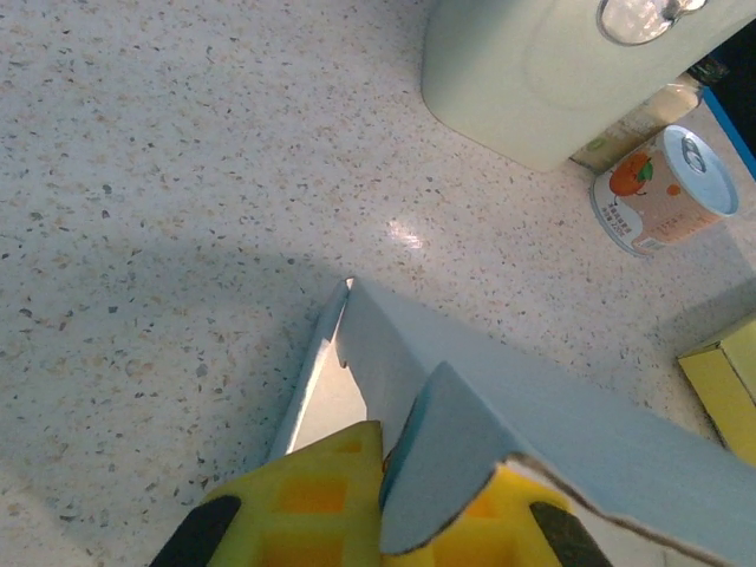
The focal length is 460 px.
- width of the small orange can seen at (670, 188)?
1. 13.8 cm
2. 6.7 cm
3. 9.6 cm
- 3.
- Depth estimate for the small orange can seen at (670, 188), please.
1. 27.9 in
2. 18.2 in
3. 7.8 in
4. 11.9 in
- 4.
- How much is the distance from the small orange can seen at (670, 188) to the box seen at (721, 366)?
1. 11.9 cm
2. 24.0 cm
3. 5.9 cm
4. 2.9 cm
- 1.
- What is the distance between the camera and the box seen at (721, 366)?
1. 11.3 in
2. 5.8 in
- 1.
